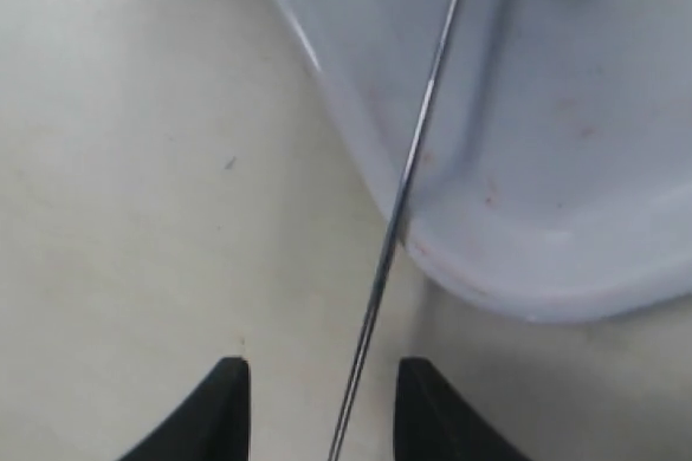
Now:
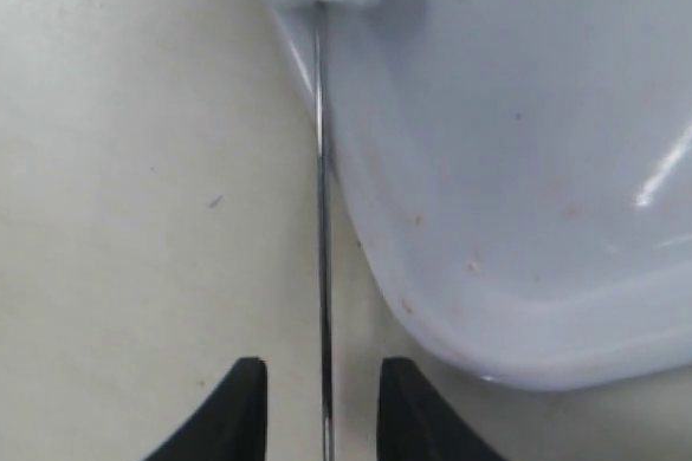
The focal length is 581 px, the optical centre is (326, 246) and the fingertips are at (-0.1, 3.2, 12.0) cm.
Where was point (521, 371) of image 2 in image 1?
[544, 304]
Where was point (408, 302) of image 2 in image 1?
[422, 243]
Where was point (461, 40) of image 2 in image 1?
out of view
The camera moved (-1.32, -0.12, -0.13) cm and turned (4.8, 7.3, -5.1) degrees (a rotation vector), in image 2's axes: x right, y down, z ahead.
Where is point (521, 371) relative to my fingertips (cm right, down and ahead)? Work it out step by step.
In image 1: (544, 304)
Lens distortion: small
Without the rotation = (544, 304) rotated by (-4.8, -7.3, 5.1) degrees = (457, 366)
Disparity in x = 457 - 521 = -64 px
Pixels from centre = 457 - 326 = 131 px
Depth = (focal length · move right - pixels from centre · move ahead) / disparity = (581 · (-1.32) - 131 · (-0.13)) / (-64) = (-766.92 - (-17.03)) / (-64) = -749.89 / (-64) = 11.7 cm
Right of the camera = (x - centre x) · depth / focal length = (521 - 326) · 11.7 / 581 = 3.9 cm
Down from the camera = (y - centre y) · depth / focal length = (371 - 246) · 11.7 / 581 = 2.5 cm
From the fingertips = (right, down, depth) - fingertips = (3.9, 2.5, 11.7) - (-0.1, 3.2, 12.0) = (4.0, -0.7, -0.3) cm
Between the fingers? maybe
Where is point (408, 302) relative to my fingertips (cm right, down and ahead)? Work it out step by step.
In image 1: (422, 243)
Lens distortion: small
Without the rotation = (422, 243) rotated by (-4.8, -7.3, 5.1) degrees = (345, 297)
Disparity in x = 345 - 408 = -63 px
Pixels from centre = 345 - 326 = 19 px
Depth = (focal length · move right - pixels from centre · move ahead) / disparity = (581 · (-1.32) - 19 · (-0.13)) / (-63) = (-766.92 - (-2.47)) / (-63) = -764.45 / (-63) = 12.1 cm
Right of the camera = (x - centre x) · depth / focal length = (408 - 326) · 12.1 / 581 = 1.7 cm
Down from the camera = (y - centre y) · depth / focal length = (302 - 246) · 12.1 / 581 = 1.2 cm
From the fingertips = (right, down, depth) - fingertips = (1.7, 1.2, 12.1) - (-0.1, 3.2, 12.0) = (1.8, -2.0, 0.1) cm
Between the fingers? no
